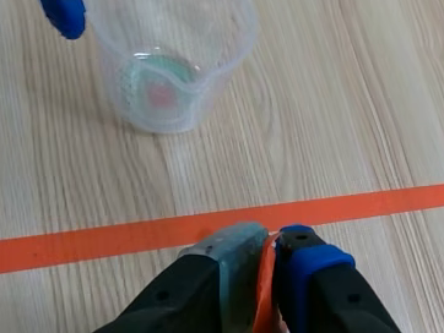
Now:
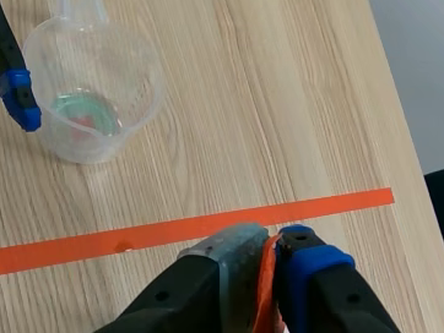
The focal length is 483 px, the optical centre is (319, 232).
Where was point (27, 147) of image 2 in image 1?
[98, 115]
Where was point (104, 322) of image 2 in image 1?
hidden
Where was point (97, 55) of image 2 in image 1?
[180, 13]
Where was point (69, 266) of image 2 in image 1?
[140, 256]
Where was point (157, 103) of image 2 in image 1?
[247, 43]
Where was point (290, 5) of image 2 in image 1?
out of view
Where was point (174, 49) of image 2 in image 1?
[268, 9]
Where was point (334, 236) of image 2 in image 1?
out of view
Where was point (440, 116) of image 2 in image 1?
out of view
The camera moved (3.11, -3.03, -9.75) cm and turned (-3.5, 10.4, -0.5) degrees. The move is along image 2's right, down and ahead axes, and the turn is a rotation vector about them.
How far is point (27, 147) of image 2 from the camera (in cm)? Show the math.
Same point in image 1: (98, 115)
Lens distortion: small
Corrected for the turn = (98, 115) rotated by (3.5, -10.4, 0.5) degrees = (-23, 66)
Shift in y = 66 - 147 = -81 px
Pixels from centre = 66 - 232 = -166 px
Depth = (focal length * move down - pixels from centre * move ahead) / shift = (483 * (-3.03) - (-166) * (-9.75)) / (-81) = (-1463.49 - 1618.5) / (-81) = -3081.99 / (-81) = 38.0 cm
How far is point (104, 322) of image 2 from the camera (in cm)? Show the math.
Same point in image 1: hidden, so can't triangulate
Estimated depth ~ 38.1 cm
